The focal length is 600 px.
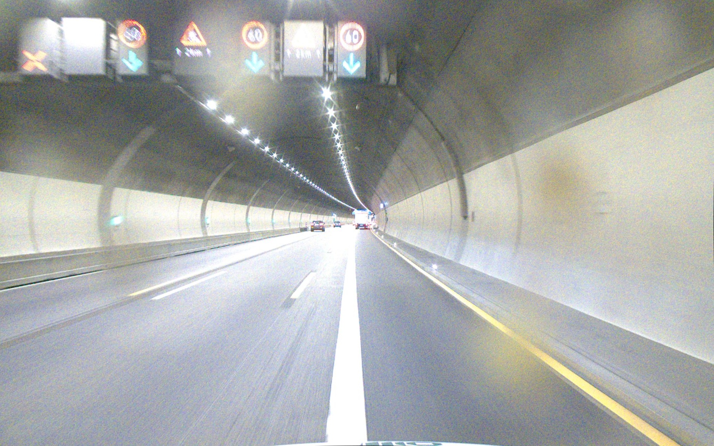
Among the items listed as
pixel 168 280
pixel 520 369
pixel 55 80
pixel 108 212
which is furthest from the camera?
pixel 108 212

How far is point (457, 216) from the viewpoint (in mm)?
23106

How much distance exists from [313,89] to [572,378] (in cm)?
1312

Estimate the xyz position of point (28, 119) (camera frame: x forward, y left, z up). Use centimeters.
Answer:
(2108, 1173, 335)

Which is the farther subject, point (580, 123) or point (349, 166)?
point (349, 166)

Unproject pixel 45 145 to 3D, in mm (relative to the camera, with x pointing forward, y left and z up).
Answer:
(23343, 12330, 2729)

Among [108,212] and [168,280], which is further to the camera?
[108,212]

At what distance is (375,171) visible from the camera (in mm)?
54697

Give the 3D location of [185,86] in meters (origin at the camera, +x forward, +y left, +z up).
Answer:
(17.31, 5.12, 3.66)

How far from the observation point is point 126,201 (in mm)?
33861

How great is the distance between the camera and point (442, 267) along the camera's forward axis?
18.9m

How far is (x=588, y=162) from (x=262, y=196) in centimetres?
6801

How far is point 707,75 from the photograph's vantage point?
656 cm

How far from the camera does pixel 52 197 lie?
25444mm

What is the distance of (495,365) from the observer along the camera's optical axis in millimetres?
6503

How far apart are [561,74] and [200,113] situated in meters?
26.7

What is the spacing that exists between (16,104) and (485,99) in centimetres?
1556

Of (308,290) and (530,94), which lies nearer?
(530,94)

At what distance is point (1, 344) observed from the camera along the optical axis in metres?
7.43

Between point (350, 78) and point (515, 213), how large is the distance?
19.0ft

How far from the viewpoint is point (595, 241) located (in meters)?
9.88

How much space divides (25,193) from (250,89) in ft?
38.5

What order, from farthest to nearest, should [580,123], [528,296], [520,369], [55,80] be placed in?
[55,80] → [528,296] → [580,123] → [520,369]
